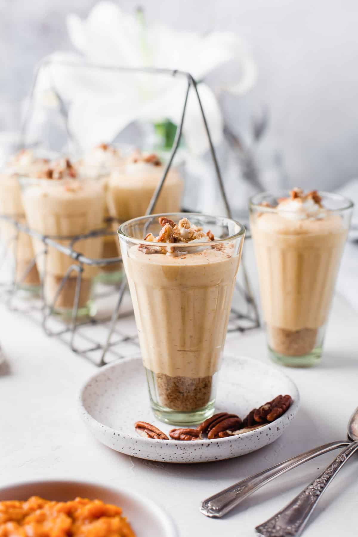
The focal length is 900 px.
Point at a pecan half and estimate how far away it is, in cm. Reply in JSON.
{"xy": [268, 411], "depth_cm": 56.2}
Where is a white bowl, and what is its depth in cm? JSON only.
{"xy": [132, 406], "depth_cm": 61.0}
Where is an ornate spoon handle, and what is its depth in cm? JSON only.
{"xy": [258, 481], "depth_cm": 50.9}
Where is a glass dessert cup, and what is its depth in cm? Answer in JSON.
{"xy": [182, 310], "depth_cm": 56.4}
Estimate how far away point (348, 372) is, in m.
0.677
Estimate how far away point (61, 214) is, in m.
0.750
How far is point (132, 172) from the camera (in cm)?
79.7
